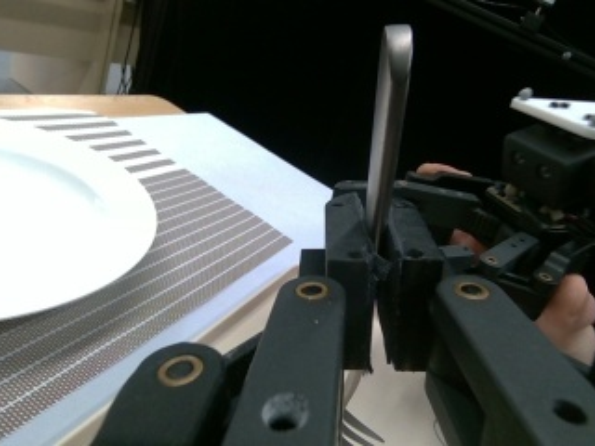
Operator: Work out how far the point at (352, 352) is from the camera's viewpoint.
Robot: approximately 8.6 cm
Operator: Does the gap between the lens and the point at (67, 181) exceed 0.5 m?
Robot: nope
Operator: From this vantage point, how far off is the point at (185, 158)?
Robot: approximately 48.6 cm
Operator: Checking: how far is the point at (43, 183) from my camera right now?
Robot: approximately 32.2 cm
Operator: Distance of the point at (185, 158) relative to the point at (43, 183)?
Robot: approximately 18.1 cm
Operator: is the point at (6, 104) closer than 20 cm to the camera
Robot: nope
